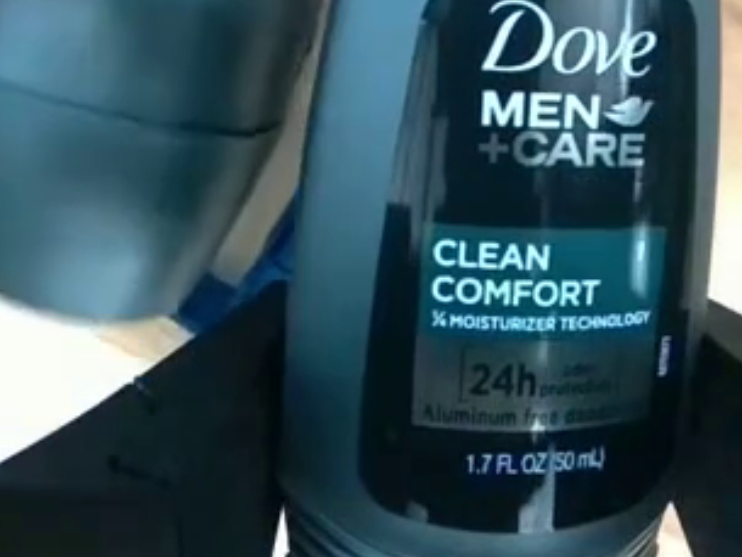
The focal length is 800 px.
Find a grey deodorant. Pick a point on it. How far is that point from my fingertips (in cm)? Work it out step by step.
Where the fingertips would meet: at (483, 325), depth ≈ 10.9 cm
Grey deodorant: at (504, 220), depth ≈ 7.0 cm
Forward = object depth - fingertip depth = 7.0 - 10.9 = -3.9 cm
Right of the fingertips ≈ -0.2 cm
Down from the fingertips ≈ -1.6 cm
Straight-line distance = √(forward² + right² + down²) = √((-3.9)² + (-0.2)² + (-1.6)²) = 4.2 cm
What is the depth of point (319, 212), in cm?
7.5
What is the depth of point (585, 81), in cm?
6.8
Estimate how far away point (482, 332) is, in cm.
7.1
